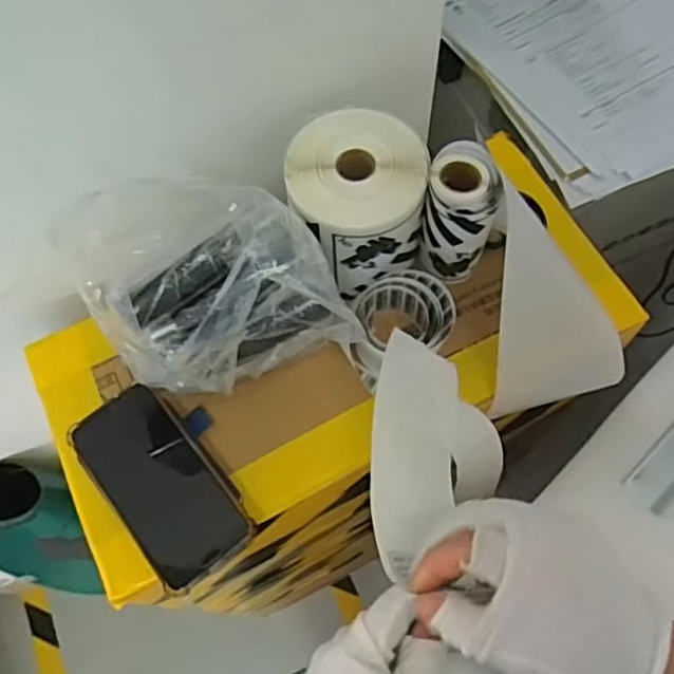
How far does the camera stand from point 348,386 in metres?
0.557

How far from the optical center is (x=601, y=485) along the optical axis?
0.584 meters

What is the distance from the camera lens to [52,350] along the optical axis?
542mm

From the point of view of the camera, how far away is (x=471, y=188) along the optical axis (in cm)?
47.0

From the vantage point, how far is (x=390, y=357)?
0.479 metres

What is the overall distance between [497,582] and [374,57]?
43.4cm

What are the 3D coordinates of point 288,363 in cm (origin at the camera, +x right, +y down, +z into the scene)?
(-4.1, 2.3, 56.1)

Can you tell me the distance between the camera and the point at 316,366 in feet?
1.844

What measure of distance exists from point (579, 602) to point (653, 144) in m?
0.573

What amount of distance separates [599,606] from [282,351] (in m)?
0.232

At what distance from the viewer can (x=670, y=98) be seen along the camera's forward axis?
740 mm

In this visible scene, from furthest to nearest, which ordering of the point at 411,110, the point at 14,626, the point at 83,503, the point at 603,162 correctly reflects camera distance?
the point at 14,626 → the point at 603,162 → the point at 411,110 → the point at 83,503

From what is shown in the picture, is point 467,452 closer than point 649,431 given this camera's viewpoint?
Yes

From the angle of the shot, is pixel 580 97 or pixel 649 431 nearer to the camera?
pixel 649 431

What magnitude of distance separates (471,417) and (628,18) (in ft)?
1.847

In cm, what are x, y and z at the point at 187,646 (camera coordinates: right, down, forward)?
(-36.1, 74.7, 160.7)

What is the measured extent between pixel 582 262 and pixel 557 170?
6.46 inches

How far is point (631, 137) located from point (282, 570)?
2.080 feet

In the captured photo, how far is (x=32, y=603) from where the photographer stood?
1434mm

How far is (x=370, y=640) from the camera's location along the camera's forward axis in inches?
13.71

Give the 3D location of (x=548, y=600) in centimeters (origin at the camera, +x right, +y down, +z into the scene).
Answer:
(10.1, 12.5, 31.7)

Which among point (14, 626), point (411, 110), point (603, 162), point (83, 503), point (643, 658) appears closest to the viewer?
point (643, 658)

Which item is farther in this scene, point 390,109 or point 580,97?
point 580,97
